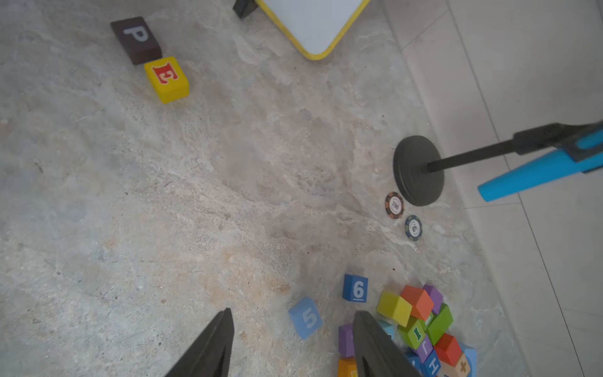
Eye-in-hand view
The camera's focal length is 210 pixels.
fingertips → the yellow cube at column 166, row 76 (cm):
23.9
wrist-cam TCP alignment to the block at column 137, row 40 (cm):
left 15.5, up 12.7
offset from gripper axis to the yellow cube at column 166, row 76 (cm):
left 12.7, up 9.7
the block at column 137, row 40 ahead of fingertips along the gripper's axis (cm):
18.9
